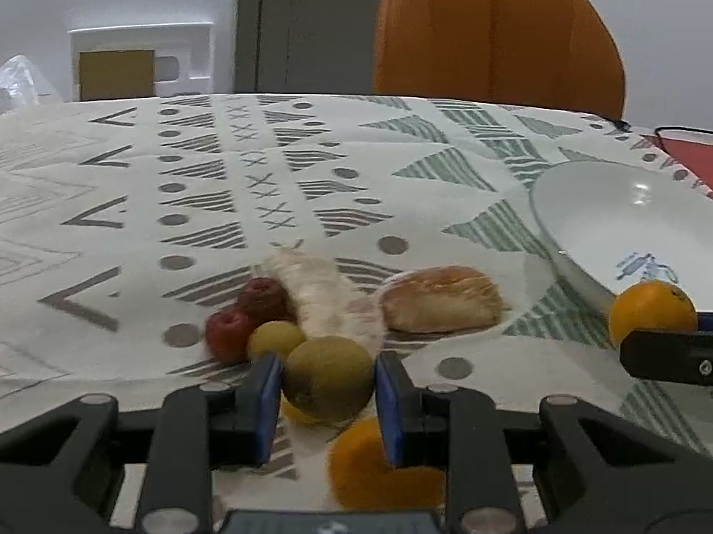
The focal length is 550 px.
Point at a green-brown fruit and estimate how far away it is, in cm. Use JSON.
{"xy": [329, 372], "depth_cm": 14.0}
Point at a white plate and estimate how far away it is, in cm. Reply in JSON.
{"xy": [618, 226], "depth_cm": 36.3}
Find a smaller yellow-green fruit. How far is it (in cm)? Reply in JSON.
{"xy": [272, 335], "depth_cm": 23.2}
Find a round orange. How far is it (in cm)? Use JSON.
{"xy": [662, 306], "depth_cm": 18.1}
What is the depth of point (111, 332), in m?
0.247
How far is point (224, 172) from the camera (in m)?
0.388
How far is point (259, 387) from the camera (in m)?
0.115
